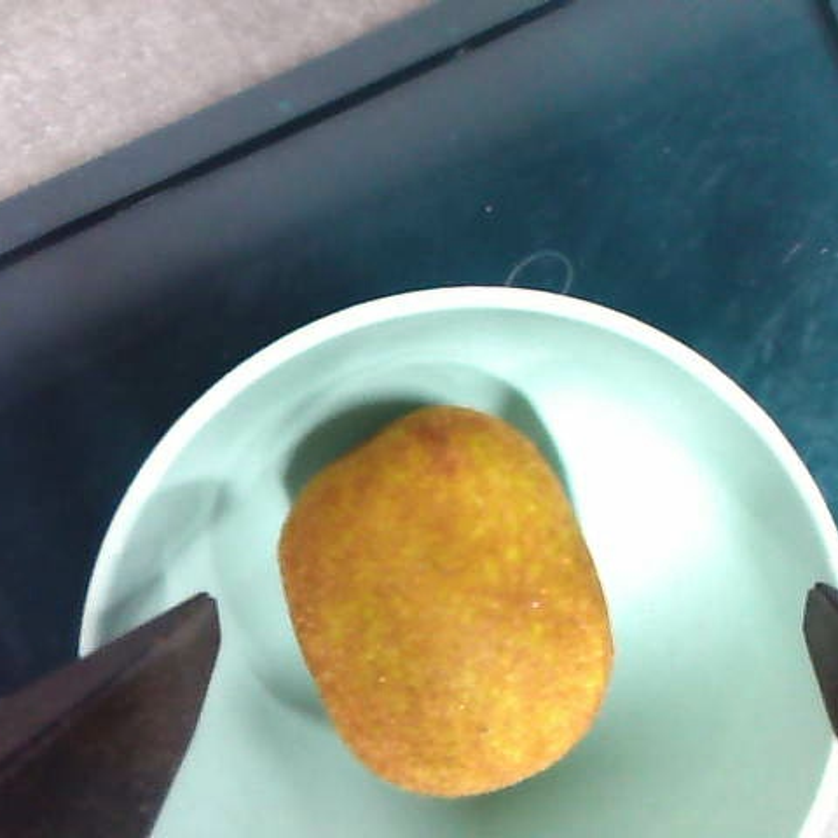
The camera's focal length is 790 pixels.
If this photo were printed as a transparency, would the mint-teal bowl at (695, 507) appear on the left or right when viewed face-down?
left

With the camera held level facing north, which way from centre lies the mint-teal bowl at (695, 507), west or east?
east

